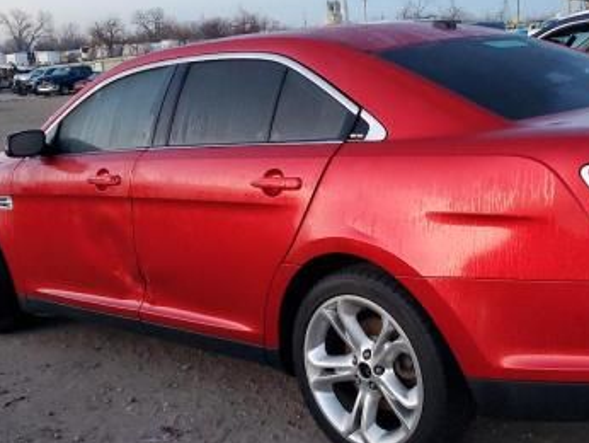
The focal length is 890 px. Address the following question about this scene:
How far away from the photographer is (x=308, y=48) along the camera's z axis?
343cm

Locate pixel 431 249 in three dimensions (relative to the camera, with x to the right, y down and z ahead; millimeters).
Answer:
(430, 88, 2750)

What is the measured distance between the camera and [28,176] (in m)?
4.67

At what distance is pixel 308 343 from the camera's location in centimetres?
328

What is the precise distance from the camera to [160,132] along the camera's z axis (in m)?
3.99

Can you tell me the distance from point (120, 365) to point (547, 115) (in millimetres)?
2594

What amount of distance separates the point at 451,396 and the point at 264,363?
91 cm

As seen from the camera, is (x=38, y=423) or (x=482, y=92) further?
(x=38, y=423)

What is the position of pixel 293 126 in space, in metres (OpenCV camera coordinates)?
(0.00, -0.36, 3.37)

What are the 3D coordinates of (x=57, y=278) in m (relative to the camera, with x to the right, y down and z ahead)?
(-1.19, 0.29, 4.58)

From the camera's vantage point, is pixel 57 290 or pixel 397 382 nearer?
pixel 397 382

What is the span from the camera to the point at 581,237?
2.45m

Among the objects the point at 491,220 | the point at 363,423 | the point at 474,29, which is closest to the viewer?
the point at 491,220

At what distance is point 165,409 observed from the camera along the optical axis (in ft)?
12.9

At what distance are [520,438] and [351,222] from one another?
1.12 meters

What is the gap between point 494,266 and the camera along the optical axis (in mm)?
2620

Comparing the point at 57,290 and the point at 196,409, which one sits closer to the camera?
the point at 196,409

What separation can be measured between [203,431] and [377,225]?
1.32 metres

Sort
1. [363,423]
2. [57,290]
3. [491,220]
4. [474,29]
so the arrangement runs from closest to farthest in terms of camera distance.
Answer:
[491,220], [363,423], [474,29], [57,290]

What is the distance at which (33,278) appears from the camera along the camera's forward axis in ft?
15.7

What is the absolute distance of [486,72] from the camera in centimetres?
323

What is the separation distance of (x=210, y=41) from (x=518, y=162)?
1.86 m

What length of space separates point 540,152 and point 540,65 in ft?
3.27
